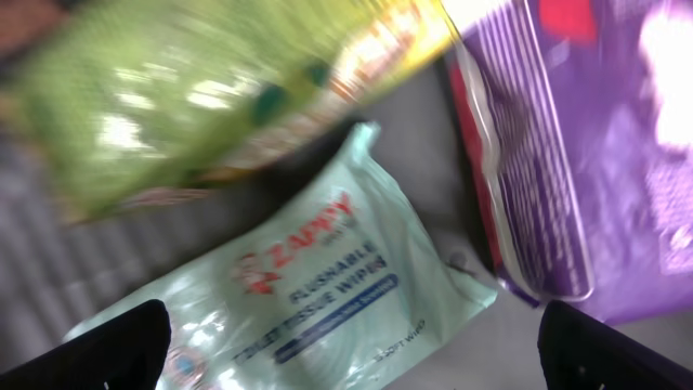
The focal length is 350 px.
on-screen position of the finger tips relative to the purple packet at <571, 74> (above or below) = below
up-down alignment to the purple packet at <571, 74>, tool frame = 0.061 m up
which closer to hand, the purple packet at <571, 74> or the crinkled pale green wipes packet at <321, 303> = the crinkled pale green wipes packet
